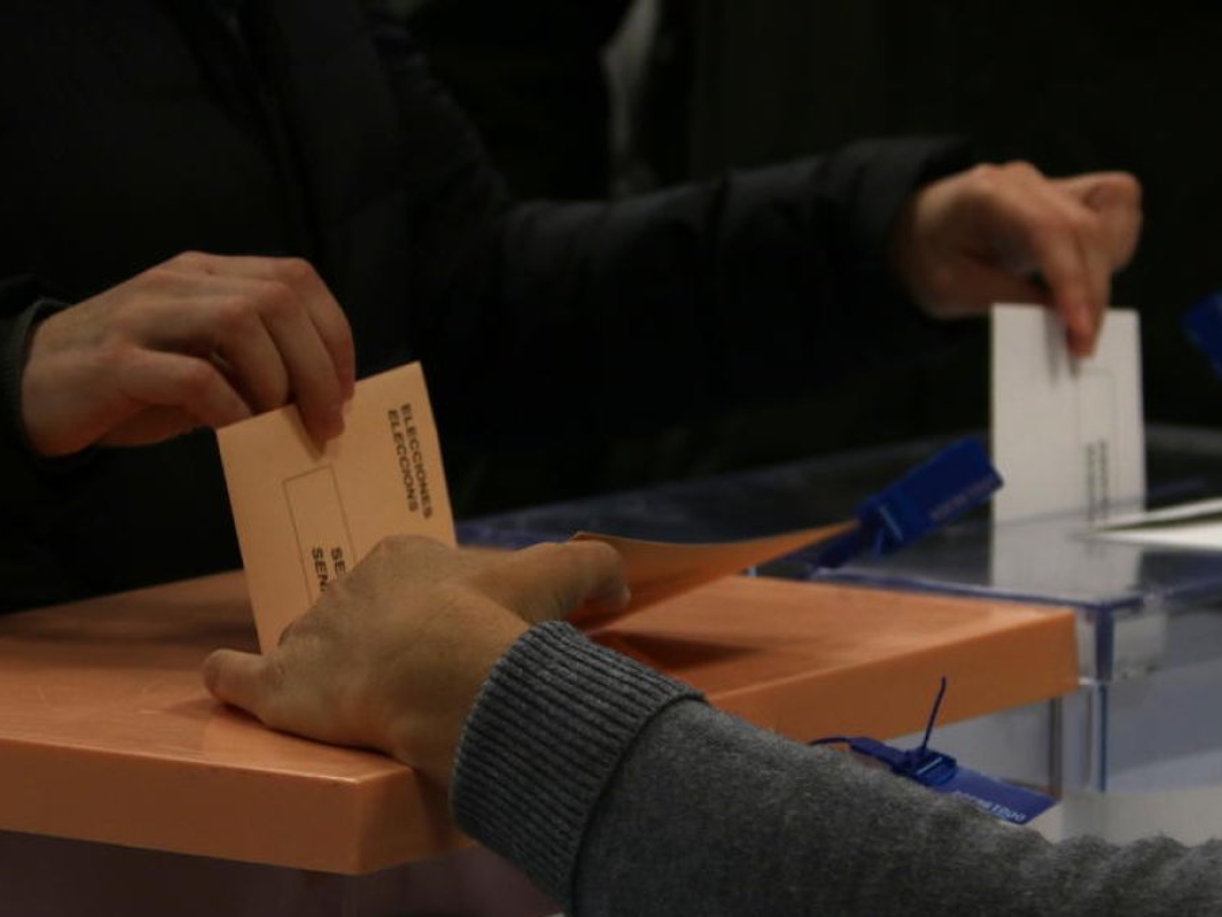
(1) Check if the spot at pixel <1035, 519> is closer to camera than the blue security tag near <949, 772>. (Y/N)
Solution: N
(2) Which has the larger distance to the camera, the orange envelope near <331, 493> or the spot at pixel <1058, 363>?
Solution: the spot at pixel <1058, 363>
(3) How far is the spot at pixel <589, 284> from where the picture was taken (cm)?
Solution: 260.1cm
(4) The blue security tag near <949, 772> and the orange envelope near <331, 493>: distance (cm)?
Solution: 32.5cm
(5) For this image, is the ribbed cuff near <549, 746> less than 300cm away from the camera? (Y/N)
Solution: Y
